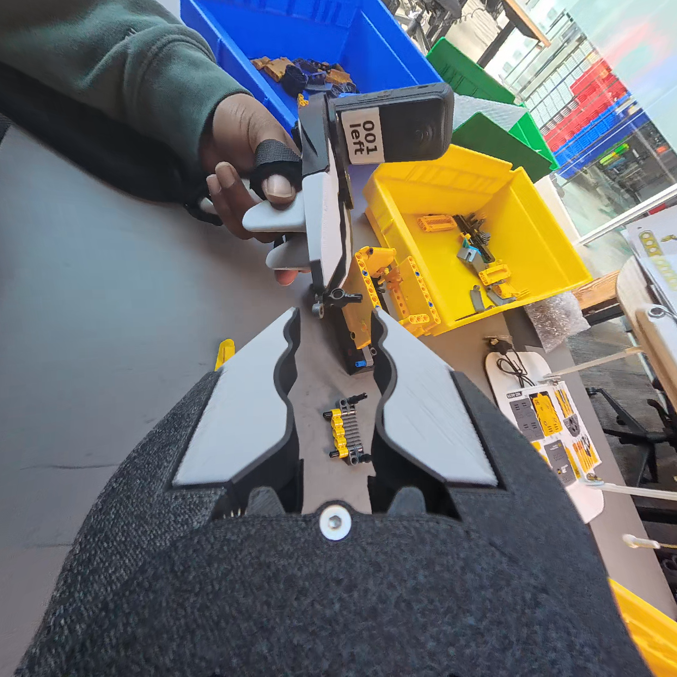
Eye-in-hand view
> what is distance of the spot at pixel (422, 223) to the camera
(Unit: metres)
0.427 m
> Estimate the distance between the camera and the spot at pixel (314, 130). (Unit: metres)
0.160 m
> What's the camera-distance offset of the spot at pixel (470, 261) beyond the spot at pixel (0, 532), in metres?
0.294 m
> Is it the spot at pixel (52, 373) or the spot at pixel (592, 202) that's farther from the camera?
the spot at pixel (592, 202)
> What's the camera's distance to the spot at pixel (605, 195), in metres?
4.532 m
